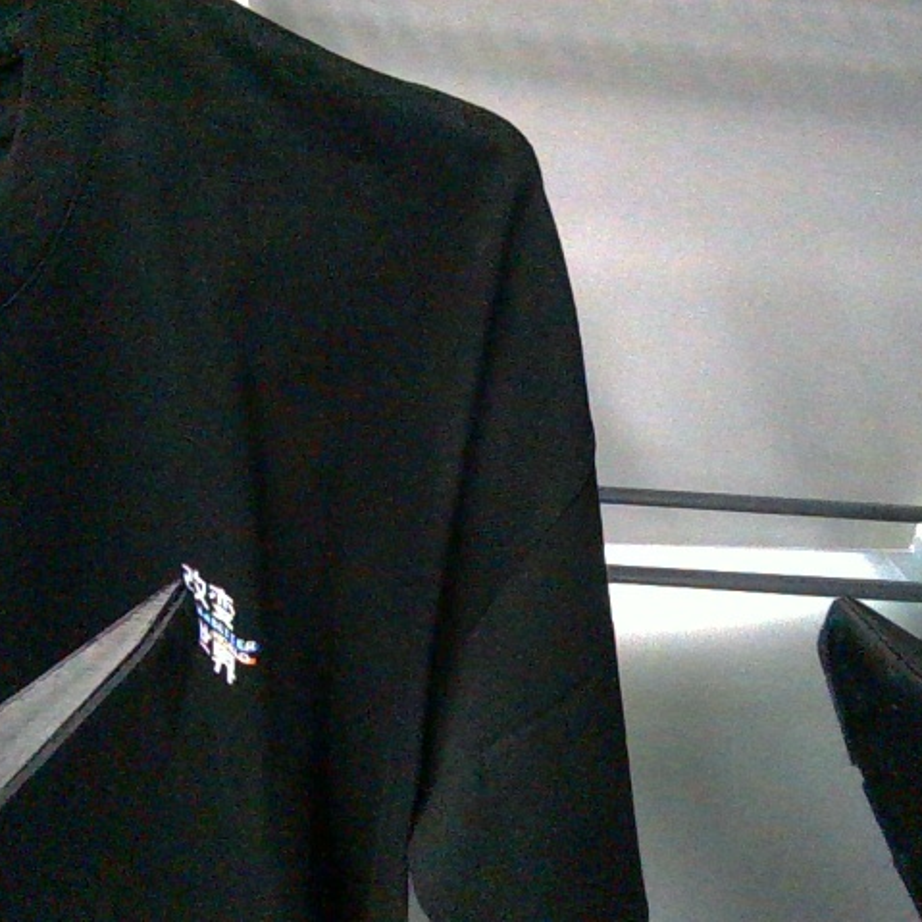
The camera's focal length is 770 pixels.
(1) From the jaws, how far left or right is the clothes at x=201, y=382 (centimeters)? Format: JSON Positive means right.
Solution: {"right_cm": -8.2}
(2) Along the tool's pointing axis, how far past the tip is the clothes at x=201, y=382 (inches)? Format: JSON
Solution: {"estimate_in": 5.5}
